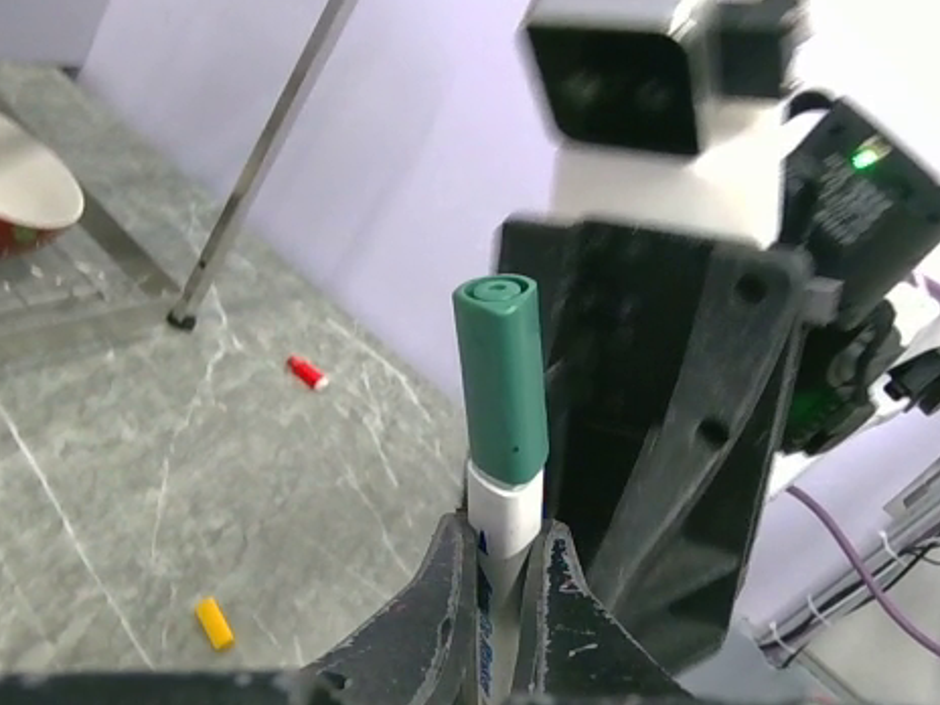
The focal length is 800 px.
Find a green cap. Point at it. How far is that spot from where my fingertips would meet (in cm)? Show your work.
Where the fingertips would meet: at (516, 537), depth ≈ 14.9 cm
Green cap: at (499, 325), depth ≈ 10.9 cm
Ahead = object depth - fingertip depth = 10.9 - 14.9 = -4.0 cm
Right of the fingertips ≈ -0.1 cm
Down from the fingertips ≈ -3.4 cm
Total distance = √(ahead² + right² + down²) = √((-4.0)² + (-0.1)² + (-3.4)²) = 5.3 cm
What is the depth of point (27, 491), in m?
0.456
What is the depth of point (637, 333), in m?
0.197
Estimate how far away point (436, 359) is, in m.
0.902
